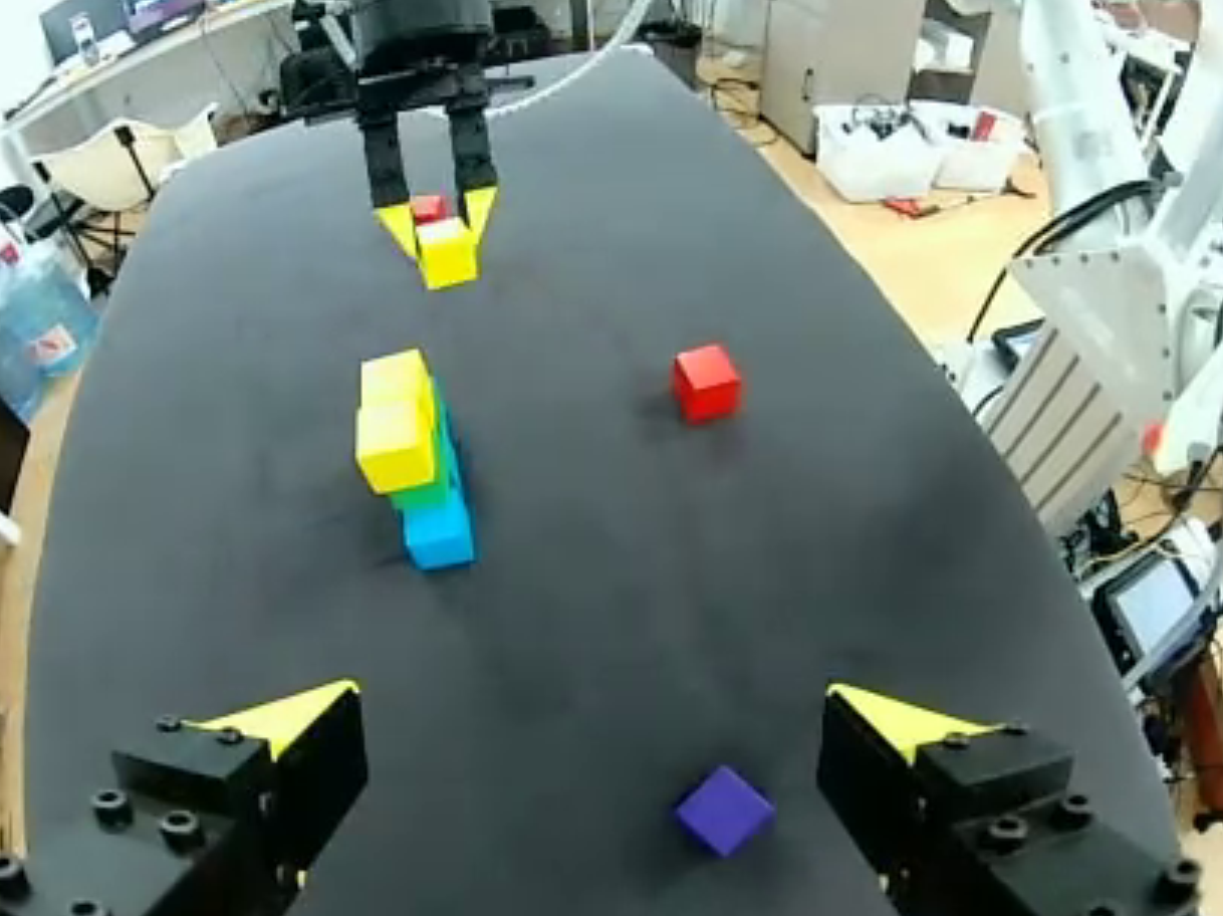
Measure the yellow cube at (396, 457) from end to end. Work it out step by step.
Actual size ≈ 4.1 cm
Edge pixels: (392, 401), (399, 488)
Apparent size = √((399 − 392)² + (488 − 401)²) = 87 px
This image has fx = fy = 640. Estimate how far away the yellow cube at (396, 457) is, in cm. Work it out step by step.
Depth = focal length × actual size ÷ apparent size = 640 × 4.1 ÷ 87 = 30.2 cm
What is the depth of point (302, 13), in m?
0.267
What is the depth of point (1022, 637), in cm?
29.1
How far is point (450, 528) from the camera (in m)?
0.315
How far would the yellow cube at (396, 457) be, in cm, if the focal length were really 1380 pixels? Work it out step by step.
Depth = focal length × actual size ÷ apparent size = 1380 × 4.1 ÷ 87 = 65.0 cm
